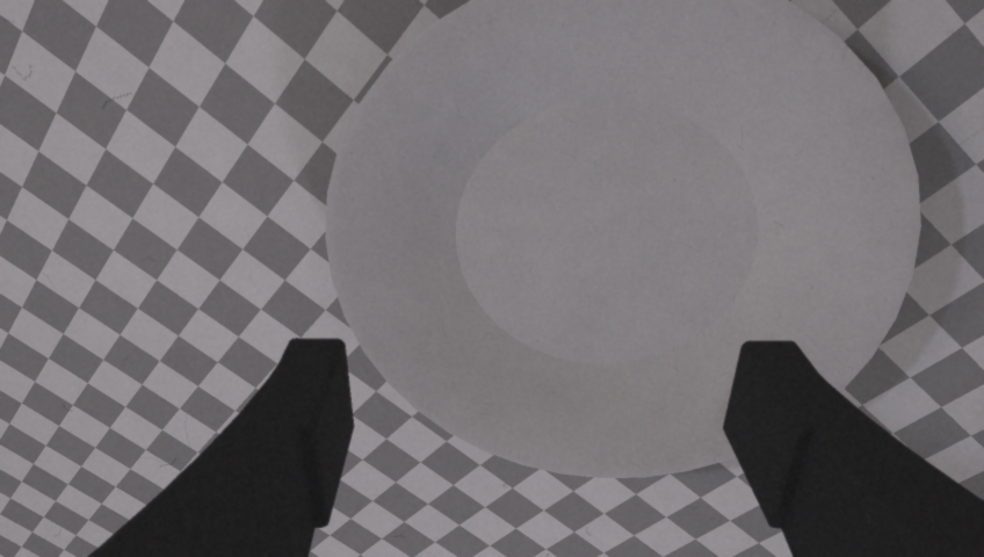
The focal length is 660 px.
Compute the distance along the gripper's forward axis from the finger tips to the plate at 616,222.
8.9 cm

From the tips of the fingers, how far forward along the approach axis is point 482,92?
8.5 cm

What translation, sideways and vertical only, points the jaws at point 656,432?
4.7 cm to the right, then 7.9 cm down

Looking at the image, how far left or right of the fingertips is the plate?
2.9 cm to the right

To point my fingers straight at point 411,506, up or down in my image?
down

Which way to point 411,506 from the tool tip, left or right?
left

How much distance separates the camera from point 411,506?
27.5 cm

Report the distance point 656,432 lies ahead of the fingertips along the gripper's heading.
7.9 cm

